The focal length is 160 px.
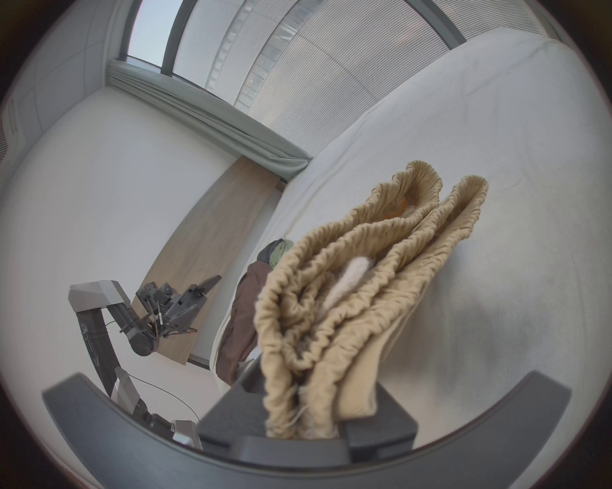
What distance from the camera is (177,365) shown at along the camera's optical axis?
0.593 metres

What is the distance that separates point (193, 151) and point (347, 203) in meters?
1.347

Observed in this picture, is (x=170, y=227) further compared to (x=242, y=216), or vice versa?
(x=242, y=216)

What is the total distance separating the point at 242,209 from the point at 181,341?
895 mm

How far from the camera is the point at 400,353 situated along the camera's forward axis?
0.141 m

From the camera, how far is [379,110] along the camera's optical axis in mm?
602

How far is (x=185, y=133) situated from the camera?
3.385 feet

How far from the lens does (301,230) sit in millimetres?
552

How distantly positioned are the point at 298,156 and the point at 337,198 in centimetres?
92.0

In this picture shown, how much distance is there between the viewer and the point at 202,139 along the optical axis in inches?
44.04

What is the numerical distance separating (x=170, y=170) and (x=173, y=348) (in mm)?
1133

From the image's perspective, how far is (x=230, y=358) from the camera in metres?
0.382

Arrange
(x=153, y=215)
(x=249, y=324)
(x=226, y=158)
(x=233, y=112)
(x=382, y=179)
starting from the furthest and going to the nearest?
1. (x=226, y=158)
2. (x=233, y=112)
3. (x=153, y=215)
4. (x=249, y=324)
5. (x=382, y=179)

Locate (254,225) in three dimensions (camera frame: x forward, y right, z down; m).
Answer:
(1.121, -0.354, -0.143)

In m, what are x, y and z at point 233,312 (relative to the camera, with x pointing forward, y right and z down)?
(0.531, -0.252, 0.234)

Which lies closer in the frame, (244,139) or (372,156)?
(372,156)

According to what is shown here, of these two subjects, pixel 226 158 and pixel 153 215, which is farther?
pixel 226 158

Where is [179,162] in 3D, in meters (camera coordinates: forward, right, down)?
(0.961, -0.930, -0.619)

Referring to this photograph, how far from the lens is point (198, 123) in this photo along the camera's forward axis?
38.11 inches

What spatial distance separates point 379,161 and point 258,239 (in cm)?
90.7

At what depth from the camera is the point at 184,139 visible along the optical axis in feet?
3.337

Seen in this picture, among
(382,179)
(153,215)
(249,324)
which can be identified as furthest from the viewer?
(153,215)

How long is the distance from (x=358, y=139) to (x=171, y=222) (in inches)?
43.77
